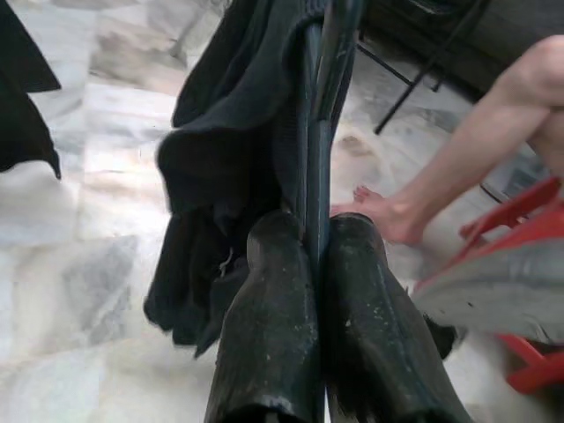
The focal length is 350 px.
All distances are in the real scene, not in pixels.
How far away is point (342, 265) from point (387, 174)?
1.123 metres

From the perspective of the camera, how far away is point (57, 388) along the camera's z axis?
2.179 ft

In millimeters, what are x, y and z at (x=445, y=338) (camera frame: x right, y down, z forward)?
(219, 168, 476)

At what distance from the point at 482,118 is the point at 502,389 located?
26.33 inches

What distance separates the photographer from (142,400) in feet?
2.225

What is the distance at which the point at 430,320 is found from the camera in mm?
478

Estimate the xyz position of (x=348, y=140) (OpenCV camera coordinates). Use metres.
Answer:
(0.216, -0.251, 1.184)

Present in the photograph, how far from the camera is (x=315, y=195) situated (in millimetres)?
80

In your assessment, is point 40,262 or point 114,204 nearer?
point 40,262

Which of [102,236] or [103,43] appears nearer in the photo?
[102,236]

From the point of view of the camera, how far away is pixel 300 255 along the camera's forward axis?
72 mm

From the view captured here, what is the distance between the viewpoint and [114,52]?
120.2cm

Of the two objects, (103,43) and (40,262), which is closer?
(40,262)

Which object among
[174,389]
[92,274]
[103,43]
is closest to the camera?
[174,389]

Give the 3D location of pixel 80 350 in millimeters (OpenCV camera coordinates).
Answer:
(-412, 273, 704)

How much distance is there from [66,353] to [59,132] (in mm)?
614

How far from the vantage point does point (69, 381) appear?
673 millimetres

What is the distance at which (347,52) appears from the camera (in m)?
0.073

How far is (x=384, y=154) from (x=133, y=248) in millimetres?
826

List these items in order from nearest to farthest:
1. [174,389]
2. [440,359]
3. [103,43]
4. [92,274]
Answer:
[440,359] → [174,389] → [92,274] → [103,43]

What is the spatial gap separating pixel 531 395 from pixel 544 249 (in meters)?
0.746

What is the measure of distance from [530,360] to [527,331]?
1.887ft

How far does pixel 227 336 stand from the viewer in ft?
0.199
